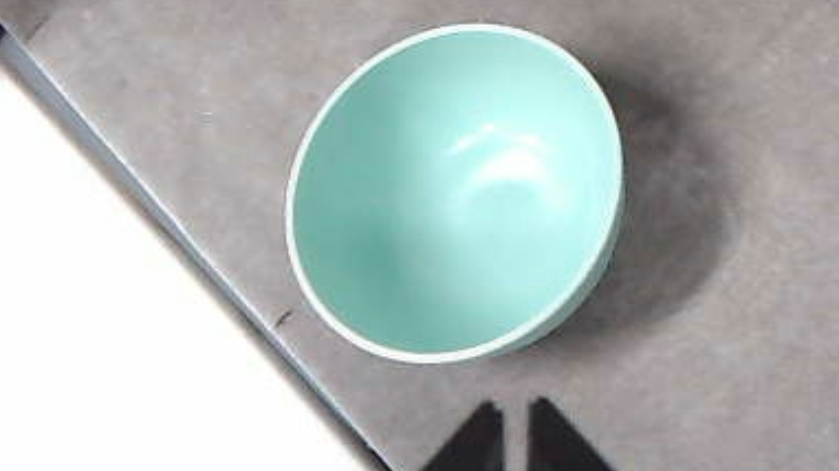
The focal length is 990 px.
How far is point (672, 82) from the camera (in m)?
0.378
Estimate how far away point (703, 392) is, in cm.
33.6
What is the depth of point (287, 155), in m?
0.428
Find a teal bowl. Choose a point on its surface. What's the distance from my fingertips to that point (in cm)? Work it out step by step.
Where the fingertips would meet: at (518, 433), depth ≈ 12.3 cm
Teal bowl: at (456, 174), depth ≈ 38.9 cm
Ahead = object depth - fingertip depth = 38.9 - 12.3 = 26.6 cm
Right of the fingertips ≈ -2.2 cm
Down from the fingertips ≈ -3.8 cm
Straight-line distance = sqrt(ahead^2 + right^2 + down^2) = sqrt(26.6^2 + (-2.2)^2 + (-3.8)^2) = 27.0 cm
